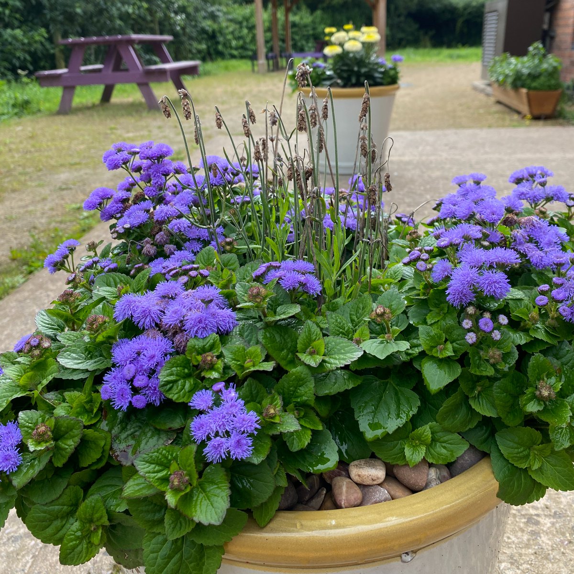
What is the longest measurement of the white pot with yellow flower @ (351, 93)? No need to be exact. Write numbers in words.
Seventy-eight centimetres.

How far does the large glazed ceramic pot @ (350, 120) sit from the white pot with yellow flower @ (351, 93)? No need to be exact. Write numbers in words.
Fifteen centimetres.

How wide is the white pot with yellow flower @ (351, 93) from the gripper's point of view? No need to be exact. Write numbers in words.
Fifty-three centimetres.

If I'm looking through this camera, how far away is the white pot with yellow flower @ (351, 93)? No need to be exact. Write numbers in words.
Four hundred twenty-five centimetres.

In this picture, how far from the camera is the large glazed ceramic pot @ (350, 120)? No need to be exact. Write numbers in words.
Four hundred thirty-three centimetres.

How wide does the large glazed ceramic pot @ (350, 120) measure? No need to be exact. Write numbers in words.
Fifty-two centimetres.

